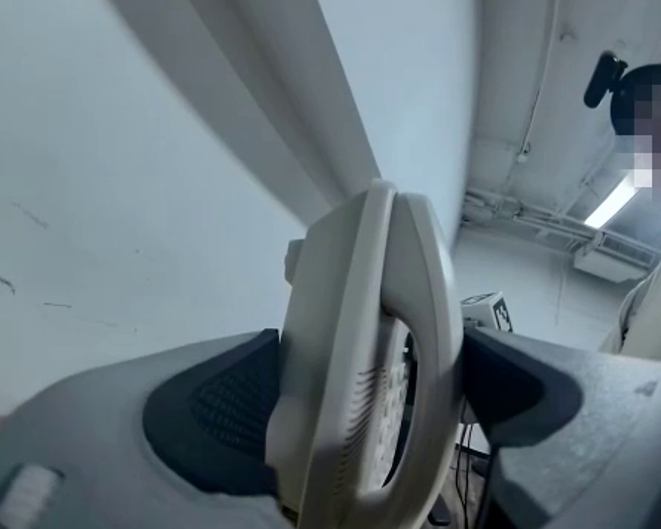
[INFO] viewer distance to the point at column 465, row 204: 2.646 meters
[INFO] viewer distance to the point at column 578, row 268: 1.997 meters
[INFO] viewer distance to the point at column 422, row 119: 0.539 meters
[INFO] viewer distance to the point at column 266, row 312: 0.607 meters
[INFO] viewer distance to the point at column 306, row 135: 0.467 meters
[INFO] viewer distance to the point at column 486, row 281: 2.657 meters
